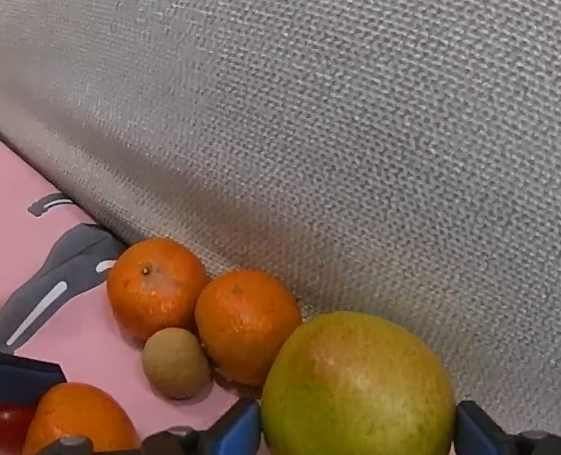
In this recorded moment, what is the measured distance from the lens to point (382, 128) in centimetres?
13.2

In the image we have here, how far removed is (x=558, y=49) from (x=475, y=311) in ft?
0.261

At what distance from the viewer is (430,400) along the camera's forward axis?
0.113 metres

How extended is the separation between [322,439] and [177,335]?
0.243 ft

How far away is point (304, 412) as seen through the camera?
4.49 inches

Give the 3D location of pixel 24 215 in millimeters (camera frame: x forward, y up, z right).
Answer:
(224, 10, -128)

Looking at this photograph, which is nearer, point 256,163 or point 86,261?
point 256,163

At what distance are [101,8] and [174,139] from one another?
2.48 inches

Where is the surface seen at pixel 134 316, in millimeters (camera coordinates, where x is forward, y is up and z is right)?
(172, -30, -53)

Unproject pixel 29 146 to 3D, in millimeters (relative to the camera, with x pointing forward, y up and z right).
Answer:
(239, 46, -135)

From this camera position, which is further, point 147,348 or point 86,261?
point 86,261

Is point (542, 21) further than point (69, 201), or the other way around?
point (69, 201)

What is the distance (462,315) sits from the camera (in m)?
0.141

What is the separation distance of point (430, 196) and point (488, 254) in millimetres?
23

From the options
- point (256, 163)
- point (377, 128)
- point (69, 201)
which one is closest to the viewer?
point (377, 128)

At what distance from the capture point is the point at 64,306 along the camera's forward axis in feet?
0.636

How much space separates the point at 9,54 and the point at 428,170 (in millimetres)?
218

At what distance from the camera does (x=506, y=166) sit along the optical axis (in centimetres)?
11.7

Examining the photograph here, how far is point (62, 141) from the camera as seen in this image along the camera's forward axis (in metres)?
0.217

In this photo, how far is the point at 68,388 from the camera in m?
0.143

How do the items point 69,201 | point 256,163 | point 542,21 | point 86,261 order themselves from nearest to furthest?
1. point 542,21
2. point 256,163
3. point 86,261
4. point 69,201

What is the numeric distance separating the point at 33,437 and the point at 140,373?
2.23 inches

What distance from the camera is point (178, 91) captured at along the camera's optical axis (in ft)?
0.543
